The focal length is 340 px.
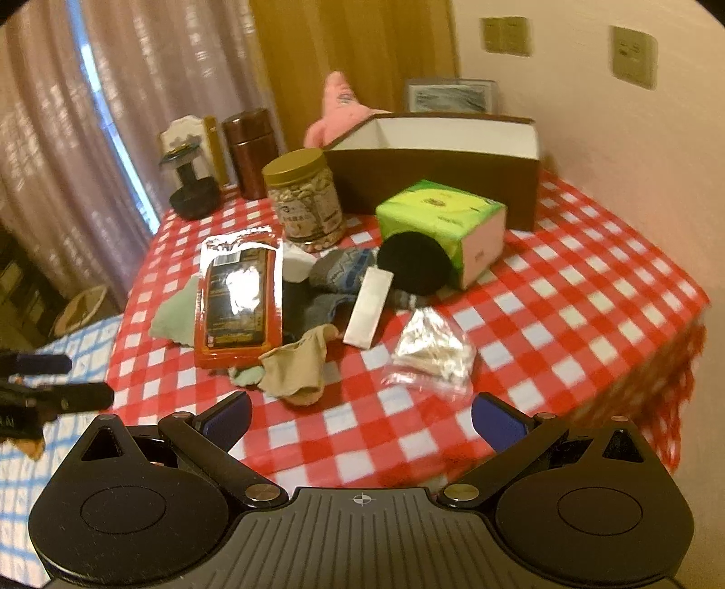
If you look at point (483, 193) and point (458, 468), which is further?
point (483, 193)

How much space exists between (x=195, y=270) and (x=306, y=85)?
1.731 ft

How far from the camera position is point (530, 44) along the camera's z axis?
0.453 m

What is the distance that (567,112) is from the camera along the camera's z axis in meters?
0.468

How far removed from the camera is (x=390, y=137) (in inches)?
26.37

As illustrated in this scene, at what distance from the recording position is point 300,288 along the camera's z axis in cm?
39.8

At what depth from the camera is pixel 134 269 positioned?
1.662m

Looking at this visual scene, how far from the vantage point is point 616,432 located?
7.5 centimetres

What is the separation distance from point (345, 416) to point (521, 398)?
0.162 m

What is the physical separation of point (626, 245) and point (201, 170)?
0.842 m

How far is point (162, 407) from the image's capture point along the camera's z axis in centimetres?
33.4

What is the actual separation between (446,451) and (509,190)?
0.353 meters

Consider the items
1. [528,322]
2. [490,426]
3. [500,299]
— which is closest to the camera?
[490,426]

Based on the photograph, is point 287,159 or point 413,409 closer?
point 413,409

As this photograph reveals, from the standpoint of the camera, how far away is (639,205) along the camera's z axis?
1.292ft

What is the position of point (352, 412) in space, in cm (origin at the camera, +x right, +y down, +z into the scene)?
(-0.9, 9.2, 30.4)

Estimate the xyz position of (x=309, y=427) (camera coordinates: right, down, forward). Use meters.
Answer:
(-0.048, 0.106, 0.299)

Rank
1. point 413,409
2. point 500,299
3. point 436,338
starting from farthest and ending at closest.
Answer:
point 500,299, point 436,338, point 413,409

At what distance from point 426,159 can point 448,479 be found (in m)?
0.401

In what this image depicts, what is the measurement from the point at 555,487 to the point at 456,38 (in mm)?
1005

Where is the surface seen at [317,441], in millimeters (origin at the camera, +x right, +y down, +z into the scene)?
(-39, 115, 286)

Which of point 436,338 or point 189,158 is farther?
point 189,158

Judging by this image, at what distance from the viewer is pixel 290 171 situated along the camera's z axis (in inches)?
16.54
